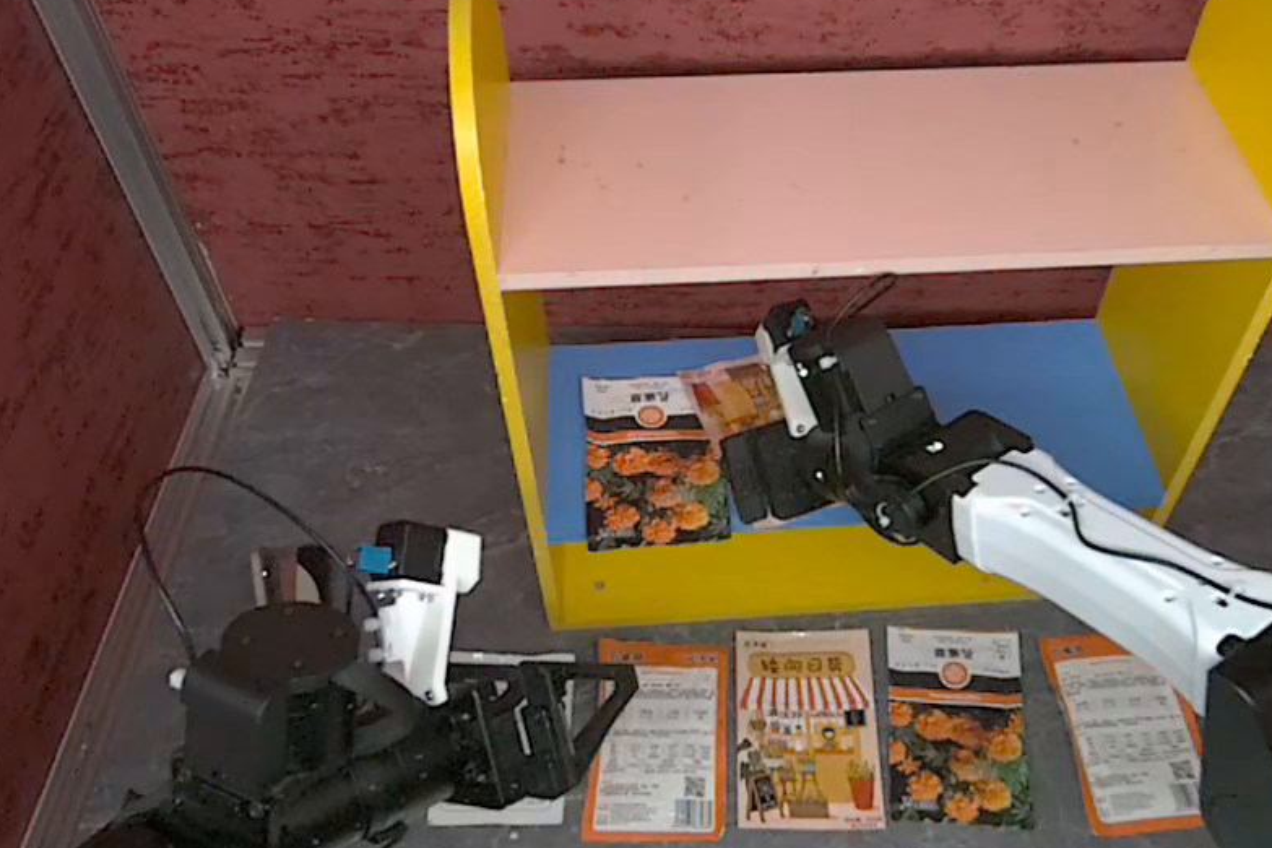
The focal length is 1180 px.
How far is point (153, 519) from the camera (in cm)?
114.4
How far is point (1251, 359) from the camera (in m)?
0.808
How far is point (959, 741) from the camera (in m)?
0.949
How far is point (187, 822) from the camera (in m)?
0.507
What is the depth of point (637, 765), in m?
0.933
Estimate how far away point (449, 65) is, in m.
0.639
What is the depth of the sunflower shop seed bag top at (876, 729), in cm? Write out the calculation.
Physical span ≈ 16.7 cm
Edges: (869, 629), (884, 829)
Apparent span = √((884 - 869)² + (829 - 629)²) = 201 px
Distance from the camera = focal length × physical span / apparent span = 1180 × 16.7 / 201 = 98.0 cm
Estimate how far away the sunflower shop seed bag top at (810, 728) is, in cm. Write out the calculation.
Physical span ≈ 11.6 cm
Edges: (738, 730), (881, 727)
Apparent span = √((881 - 738)² + (730 - 727)²) = 143 px
Distance from the camera = focal length × physical span / apparent span = 1180 × 11.6 / 143 = 95.7 cm
